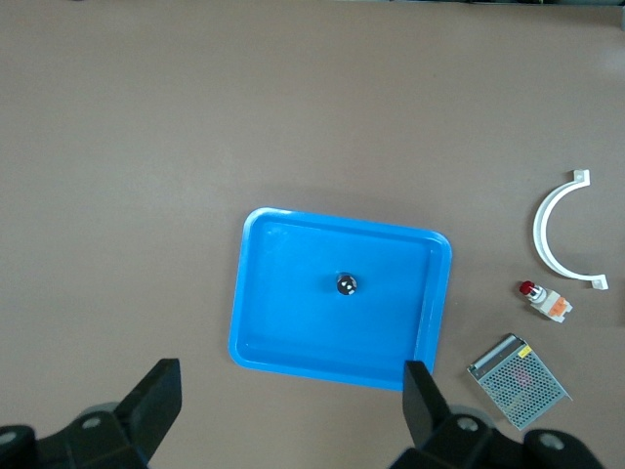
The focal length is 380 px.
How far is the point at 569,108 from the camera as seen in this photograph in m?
0.616

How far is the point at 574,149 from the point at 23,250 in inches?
36.89

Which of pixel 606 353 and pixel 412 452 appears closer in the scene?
pixel 412 452

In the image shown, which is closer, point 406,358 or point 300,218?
point 300,218

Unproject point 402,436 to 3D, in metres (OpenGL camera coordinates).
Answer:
(0.150, -0.339, -0.646)

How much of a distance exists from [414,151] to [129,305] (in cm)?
54.3

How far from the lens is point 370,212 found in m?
0.628

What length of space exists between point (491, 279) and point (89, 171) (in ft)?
2.288

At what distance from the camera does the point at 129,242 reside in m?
0.634

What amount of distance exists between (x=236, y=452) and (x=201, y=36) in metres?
0.705

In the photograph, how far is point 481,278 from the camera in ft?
2.072

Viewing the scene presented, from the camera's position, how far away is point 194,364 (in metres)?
0.643

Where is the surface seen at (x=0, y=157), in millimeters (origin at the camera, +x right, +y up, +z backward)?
(-526, 135, -627)

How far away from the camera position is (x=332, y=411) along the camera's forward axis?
645 millimetres

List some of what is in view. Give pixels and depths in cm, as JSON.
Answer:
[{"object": "blue tray", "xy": [292, 322], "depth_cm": 63.7}]

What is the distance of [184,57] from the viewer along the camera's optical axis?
618 mm

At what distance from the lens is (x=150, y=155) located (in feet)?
2.055

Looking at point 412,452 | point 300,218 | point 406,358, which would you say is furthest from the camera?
point 406,358
